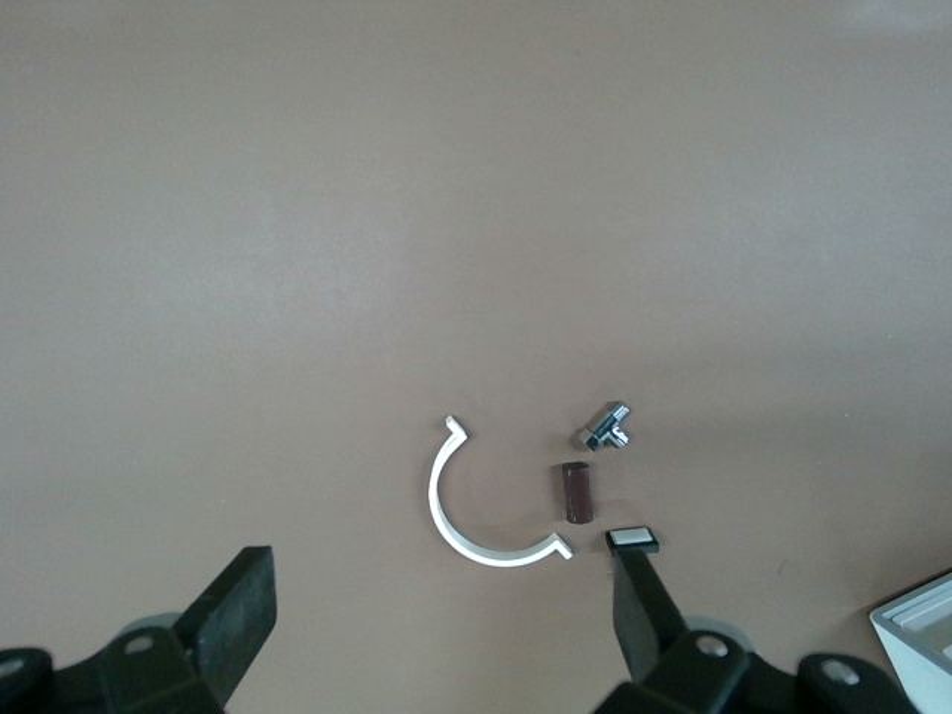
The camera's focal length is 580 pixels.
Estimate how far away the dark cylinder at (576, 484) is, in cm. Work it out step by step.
Real span ≈ 6.4 cm
Endpoints: (574, 463), (580, 523)
Apparent span = √((580 - 574)² + (523 - 463)²) = 60 px
Depth = focal length · real span / apparent span = 580 · 6.4 / 60 = 61.9 cm
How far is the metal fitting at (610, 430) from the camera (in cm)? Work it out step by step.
Real span ≈ 4.1 cm
Endpoints: (599, 417), (623, 445)
Apparent span = √((623 - 599)² + (445 - 417)²) = 37 px
Depth = focal length · real span / apparent span = 580 · 4.1 / 37 = 64.3 cm
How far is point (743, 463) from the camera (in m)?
0.637
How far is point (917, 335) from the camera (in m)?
0.625
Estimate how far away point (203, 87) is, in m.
0.592
